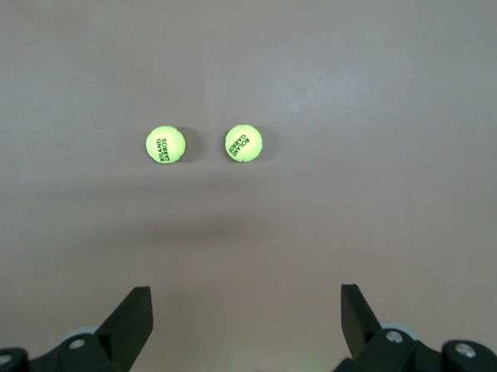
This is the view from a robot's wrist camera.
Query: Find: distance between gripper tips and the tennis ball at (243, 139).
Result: ~16.5 inches
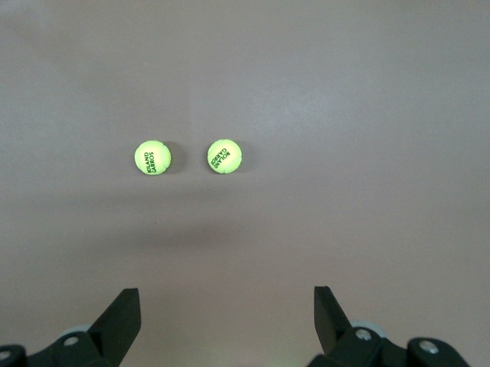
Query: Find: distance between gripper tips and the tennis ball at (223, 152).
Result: ~16.5 inches
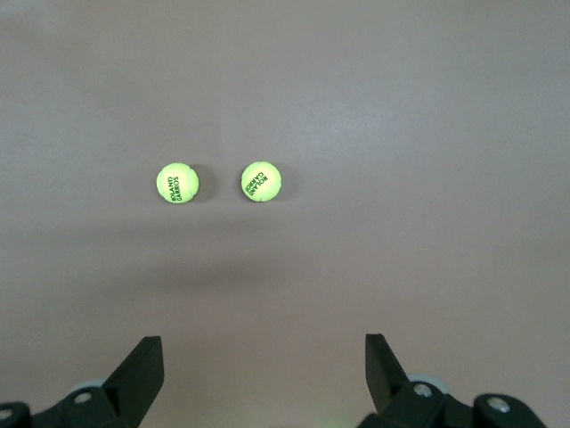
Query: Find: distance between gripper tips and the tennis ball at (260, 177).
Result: ~16.5 inches
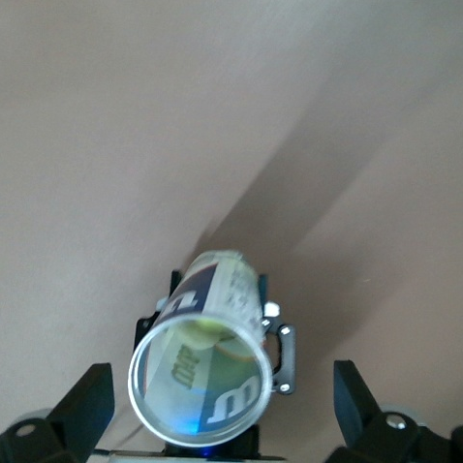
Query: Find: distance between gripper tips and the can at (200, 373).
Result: ~3.1 inches
